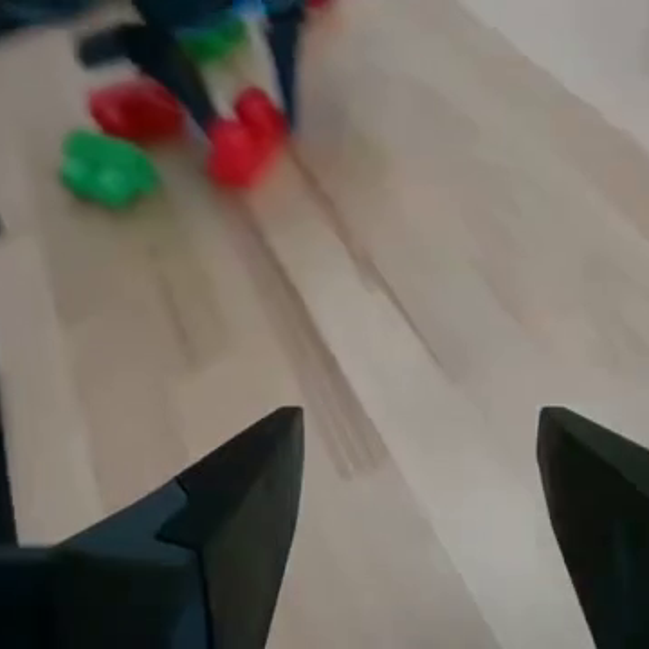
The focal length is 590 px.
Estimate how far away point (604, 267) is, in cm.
33.3
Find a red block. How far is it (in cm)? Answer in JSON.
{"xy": [136, 110], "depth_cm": 43.6}
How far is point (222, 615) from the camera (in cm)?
6.6
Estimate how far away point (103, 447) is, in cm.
32.0
